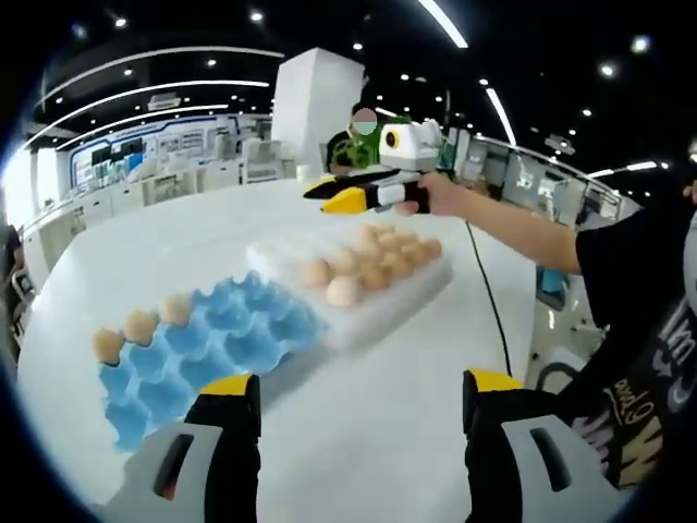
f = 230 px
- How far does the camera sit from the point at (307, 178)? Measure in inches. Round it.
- Roughly 44 in from the viewpoint.
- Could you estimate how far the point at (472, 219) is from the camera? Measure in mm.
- 333 mm.
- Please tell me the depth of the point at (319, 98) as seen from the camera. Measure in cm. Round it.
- That's 266 cm.
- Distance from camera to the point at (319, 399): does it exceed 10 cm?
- Yes
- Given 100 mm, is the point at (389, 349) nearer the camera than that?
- No
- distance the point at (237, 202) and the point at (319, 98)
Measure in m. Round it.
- It's about 2.97 m.
